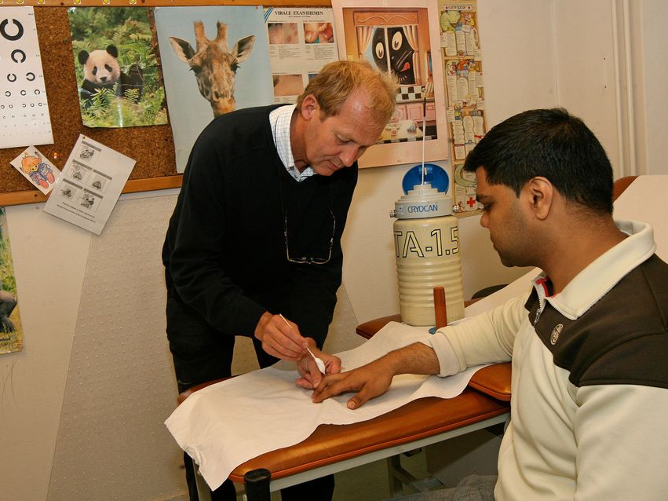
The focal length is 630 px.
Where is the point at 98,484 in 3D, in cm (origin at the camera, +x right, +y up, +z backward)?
(-81, -80, -212)

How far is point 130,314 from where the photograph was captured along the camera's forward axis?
84.4 inches

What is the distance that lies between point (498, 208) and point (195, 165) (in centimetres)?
76

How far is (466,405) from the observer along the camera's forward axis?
4.14ft

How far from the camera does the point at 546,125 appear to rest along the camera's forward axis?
1.04 metres

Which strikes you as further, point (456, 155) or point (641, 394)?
point (456, 155)

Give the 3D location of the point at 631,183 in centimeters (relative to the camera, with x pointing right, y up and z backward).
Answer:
(89, 20, -189)

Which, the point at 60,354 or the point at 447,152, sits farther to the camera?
the point at 447,152

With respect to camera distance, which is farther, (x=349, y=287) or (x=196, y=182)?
(x=349, y=287)

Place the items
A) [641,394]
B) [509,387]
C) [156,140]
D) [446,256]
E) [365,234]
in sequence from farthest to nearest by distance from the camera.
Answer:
[365,234], [156,140], [446,256], [509,387], [641,394]

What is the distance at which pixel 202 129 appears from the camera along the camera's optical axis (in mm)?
2160

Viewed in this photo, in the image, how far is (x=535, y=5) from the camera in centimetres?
272

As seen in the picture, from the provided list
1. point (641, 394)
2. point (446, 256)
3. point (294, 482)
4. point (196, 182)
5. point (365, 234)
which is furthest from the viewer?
point (365, 234)

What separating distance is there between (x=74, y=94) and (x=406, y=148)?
1244 mm

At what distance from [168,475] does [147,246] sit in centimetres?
83

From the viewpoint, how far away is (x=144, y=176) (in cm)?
212

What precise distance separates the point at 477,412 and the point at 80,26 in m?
1.68

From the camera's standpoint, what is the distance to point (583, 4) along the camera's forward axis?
2563mm

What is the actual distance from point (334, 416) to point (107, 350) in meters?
1.18

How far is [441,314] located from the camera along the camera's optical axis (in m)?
1.67

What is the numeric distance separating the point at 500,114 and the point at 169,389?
1.76 meters

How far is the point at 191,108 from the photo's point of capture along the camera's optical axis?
2.14m

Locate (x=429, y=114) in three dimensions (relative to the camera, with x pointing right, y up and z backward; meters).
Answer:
(0.39, 0.55, -2.54)
